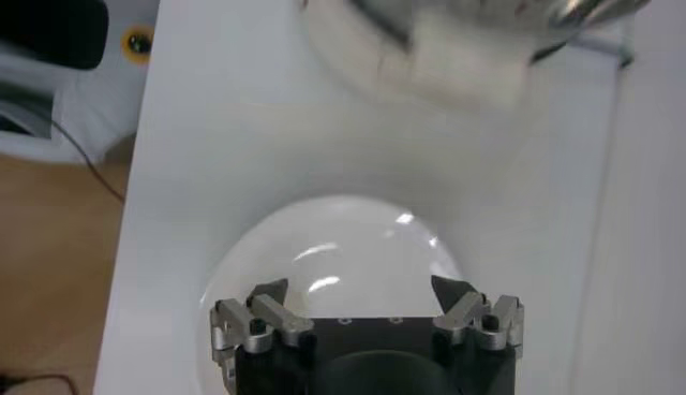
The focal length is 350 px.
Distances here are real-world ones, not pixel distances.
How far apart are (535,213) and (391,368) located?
41.3 centimetres

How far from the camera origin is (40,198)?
103.4 centimetres

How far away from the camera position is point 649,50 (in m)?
0.500

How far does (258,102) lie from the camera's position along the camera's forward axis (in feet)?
1.282

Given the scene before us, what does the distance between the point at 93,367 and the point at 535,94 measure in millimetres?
1359

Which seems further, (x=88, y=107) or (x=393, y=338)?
(x=88, y=107)

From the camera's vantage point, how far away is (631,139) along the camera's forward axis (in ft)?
1.608

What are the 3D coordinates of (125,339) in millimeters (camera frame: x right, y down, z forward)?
(-231, 142, 367)

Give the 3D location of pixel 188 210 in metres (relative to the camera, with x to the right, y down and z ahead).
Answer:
(-0.169, 0.007, 0.377)

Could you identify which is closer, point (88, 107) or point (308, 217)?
point (308, 217)

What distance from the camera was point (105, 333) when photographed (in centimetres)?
36.3

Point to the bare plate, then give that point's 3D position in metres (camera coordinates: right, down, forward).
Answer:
(343, 242), at (-0.003, 0.044, 0.407)

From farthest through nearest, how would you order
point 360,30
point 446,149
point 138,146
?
point 446,149
point 138,146
point 360,30

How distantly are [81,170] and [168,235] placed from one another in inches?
35.88

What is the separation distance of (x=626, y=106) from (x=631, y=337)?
330 mm

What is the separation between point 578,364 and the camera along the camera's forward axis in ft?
1.595

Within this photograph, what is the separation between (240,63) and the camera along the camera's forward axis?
1.266 feet

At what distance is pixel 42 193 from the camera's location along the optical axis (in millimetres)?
1034
